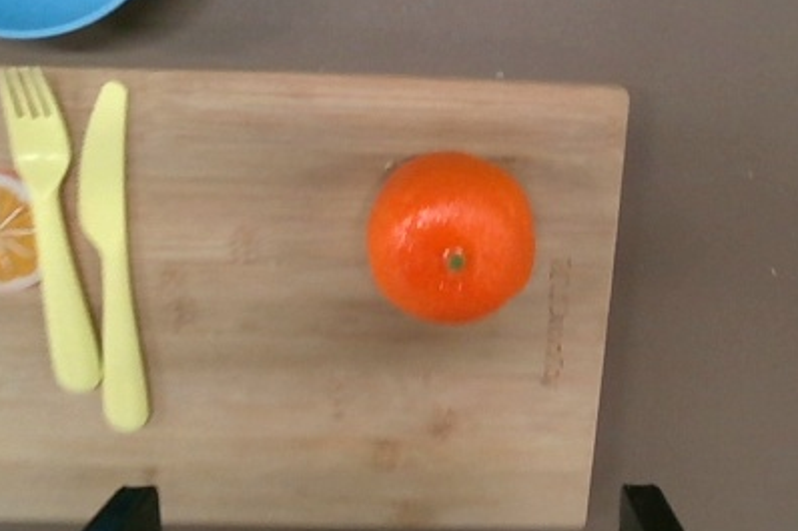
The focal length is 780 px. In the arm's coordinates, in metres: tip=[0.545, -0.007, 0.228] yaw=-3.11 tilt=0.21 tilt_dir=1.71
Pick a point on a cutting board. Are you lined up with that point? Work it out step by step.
Cutting board: at (311, 405)
Where the gripper would land: (406, 247)
Offset right in the image ≈ -0.052 m
Offset up in the image ≈ -0.101 m
Image right, in the arm's axes = (cos(yaw), sin(yaw)) = (cos(-3.11), sin(-3.11)) = (-1.000, -0.032)
Image up, in the arm's axes = (-sin(yaw), cos(yaw)) = (0.032, -1.000)
Move = offset right × image right + offset up × image up = -0.052 × (-1.000, -0.032) + (-0.101) × (0.032, -1.000) = (0.049, 0.103) m
Target = tip + move = (0.545, -0.007) + (0.049, 0.103) = (0.594, 0.096) m
Length of the move = √(0.049² + 0.103²) = 0.114 m
Lined up (within 0.02 m)? 0.114 ≥ 0.02, so no
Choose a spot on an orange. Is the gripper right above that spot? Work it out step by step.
Orange: at (450, 221)
Where the gripper would land: (406, 247)
Offset right in the image ≈ 0.017 m
Offset up in the image ≈ 0.011 m
Image right, in the arm's axes = (cos(yaw), sin(yaw)) = (cos(-3.11), sin(-3.11)) = (-1.000, -0.032)
Image up, in the arm's axes = (-sin(yaw), cos(yaw)) = (0.032, -1.000)
Move = offset right × image right + offset up × image up = 0.017 × (-1.000, -0.032) + 0.011 × (0.032, -1.000) = (-0.017, -0.012) m
Target = tip + move = (0.545, -0.007) + (-0.017, -0.012) = (0.528, -0.019) m
Length of the move = √((-0.017)² + (-0.012)²) = 0.021 m
Lined up (within 0.02 m)? 0.021 ≥ 0.02, so no
